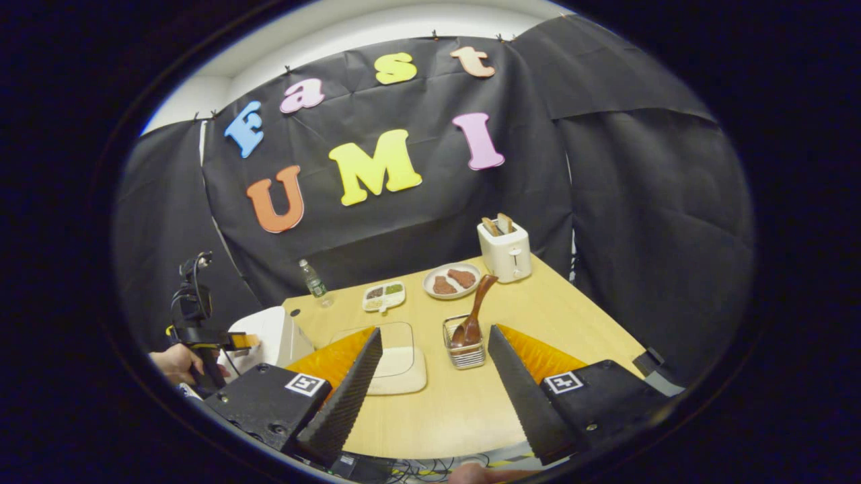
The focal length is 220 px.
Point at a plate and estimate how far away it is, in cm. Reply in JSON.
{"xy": [461, 266], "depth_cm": 79.9}
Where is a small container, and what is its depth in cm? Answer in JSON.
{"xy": [387, 298], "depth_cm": 73.1}
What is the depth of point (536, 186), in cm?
92.6
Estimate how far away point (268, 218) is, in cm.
79.8
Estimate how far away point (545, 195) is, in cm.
93.9
